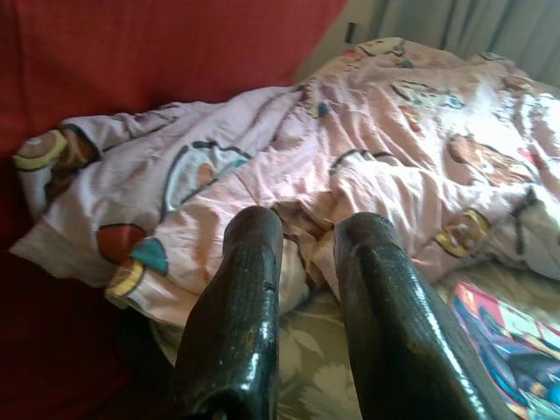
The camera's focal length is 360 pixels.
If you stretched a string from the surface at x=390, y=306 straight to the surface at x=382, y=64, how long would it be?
roughly 113.5 centimetres
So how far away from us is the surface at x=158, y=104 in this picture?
Close to 55.8 centimetres.
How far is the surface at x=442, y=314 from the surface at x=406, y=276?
Around 0.9 centimetres, point to point.
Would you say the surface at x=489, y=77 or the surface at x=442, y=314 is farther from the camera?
The surface at x=489, y=77, I'd say.
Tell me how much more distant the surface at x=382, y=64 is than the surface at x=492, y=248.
The gap is 58.2 centimetres.
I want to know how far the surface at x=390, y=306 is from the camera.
It's 6.2 centimetres away.
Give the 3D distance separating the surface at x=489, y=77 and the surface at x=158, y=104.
101.0 centimetres
